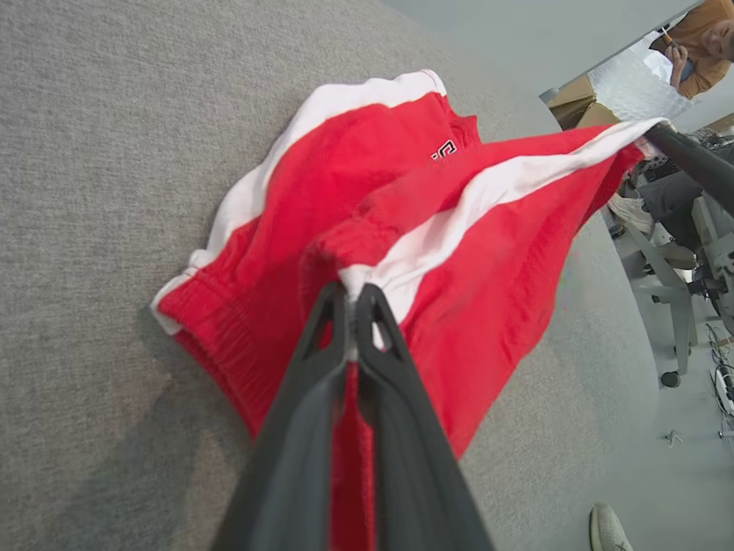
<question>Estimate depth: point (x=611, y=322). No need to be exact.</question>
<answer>Point (x=611, y=322) sits about 48 cm away.</answer>
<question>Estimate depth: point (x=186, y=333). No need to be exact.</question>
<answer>Point (x=186, y=333) sits about 15 cm away.</answer>
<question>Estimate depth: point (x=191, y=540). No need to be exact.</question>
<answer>Point (x=191, y=540) sits about 13 cm away.</answer>
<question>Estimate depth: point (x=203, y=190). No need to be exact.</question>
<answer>Point (x=203, y=190) sits about 17 cm away.</answer>
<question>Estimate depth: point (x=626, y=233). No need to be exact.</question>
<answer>Point (x=626, y=233) sits about 179 cm away.</answer>
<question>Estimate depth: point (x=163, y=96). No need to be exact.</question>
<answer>Point (x=163, y=96) sits about 17 cm away.</answer>
